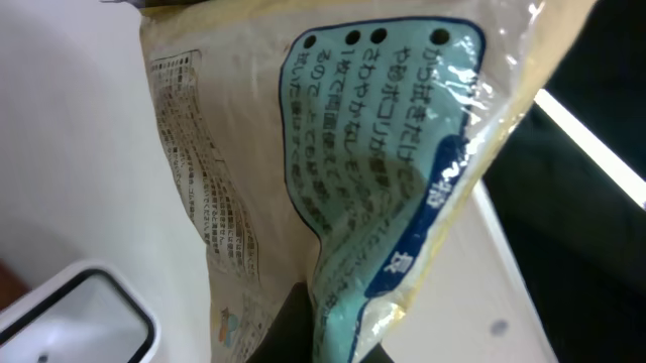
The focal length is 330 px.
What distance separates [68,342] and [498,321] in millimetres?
357

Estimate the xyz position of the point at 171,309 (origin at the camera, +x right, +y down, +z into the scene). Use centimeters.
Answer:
(-13.3, 11.5, 29.1)

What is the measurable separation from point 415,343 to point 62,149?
1.163 ft

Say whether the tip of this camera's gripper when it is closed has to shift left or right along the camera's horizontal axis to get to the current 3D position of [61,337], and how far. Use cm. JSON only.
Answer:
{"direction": "left", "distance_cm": 15.8}

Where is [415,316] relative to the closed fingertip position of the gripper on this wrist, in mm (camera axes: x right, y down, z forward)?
(92, 97, 221)

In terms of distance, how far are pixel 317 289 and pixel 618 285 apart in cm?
40.7

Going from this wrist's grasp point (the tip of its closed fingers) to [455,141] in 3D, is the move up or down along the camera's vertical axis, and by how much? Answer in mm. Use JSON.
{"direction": "up", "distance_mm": 42}

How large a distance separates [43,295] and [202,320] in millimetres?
129

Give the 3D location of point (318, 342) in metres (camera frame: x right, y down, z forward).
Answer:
(0.000, 0.033, 0.066)

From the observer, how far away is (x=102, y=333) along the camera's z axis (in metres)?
0.218

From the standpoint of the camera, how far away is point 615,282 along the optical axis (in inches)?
13.03

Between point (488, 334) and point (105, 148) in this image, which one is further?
point (488, 334)

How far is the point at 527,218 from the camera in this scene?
0.319m

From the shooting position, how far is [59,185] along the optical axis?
0.832ft

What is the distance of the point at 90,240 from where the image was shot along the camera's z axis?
0.878ft

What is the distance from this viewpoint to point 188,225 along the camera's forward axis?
27.2 cm

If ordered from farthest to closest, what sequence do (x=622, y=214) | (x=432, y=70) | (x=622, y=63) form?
(x=622, y=214) > (x=622, y=63) > (x=432, y=70)

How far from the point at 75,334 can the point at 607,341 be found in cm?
49.4

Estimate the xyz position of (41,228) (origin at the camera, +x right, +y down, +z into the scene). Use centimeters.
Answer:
(-22.4, 3.9, 26.1)

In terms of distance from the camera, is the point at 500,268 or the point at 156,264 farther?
the point at 500,268

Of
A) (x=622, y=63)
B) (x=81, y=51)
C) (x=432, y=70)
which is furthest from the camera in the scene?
(x=622, y=63)

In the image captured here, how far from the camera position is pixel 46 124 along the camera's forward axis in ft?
0.792

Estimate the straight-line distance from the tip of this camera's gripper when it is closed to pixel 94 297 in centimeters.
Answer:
20.6

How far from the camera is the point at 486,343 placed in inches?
13.01

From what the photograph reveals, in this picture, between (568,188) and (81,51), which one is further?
(568,188)

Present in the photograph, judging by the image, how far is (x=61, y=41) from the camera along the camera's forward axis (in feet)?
0.749

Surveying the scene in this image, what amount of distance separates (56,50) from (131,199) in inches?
4.61
